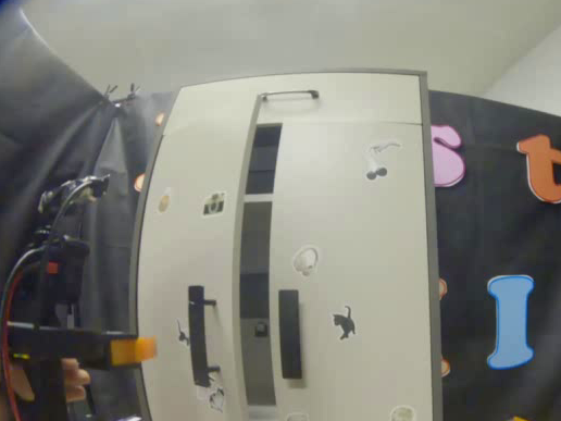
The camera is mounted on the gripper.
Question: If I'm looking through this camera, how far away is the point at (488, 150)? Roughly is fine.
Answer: About 37 inches.

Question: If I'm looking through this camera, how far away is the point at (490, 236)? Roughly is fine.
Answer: About 34 inches.

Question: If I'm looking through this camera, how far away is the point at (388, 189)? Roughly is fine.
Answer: About 22 inches.

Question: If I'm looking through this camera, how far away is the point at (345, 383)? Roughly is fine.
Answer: About 18 inches.

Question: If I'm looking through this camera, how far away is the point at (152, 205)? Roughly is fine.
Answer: About 25 inches.

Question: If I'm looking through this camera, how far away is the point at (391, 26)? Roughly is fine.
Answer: About 75 inches.

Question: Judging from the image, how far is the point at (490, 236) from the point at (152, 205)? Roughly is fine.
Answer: About 34 inches.

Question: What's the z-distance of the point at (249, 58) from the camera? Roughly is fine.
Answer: About 92 inches.

